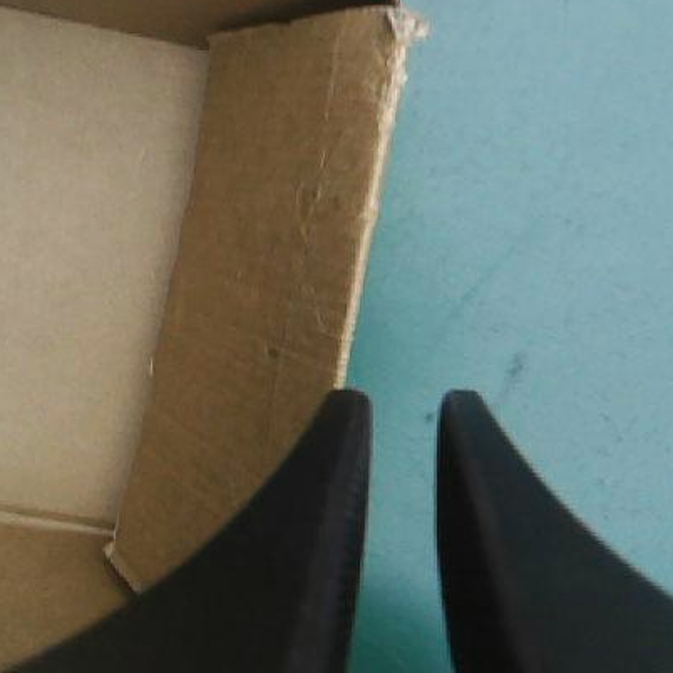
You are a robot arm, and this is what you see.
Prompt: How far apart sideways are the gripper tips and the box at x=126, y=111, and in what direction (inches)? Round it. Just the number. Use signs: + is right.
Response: -4

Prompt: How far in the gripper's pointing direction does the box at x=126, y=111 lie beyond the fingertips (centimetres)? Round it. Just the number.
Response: 19

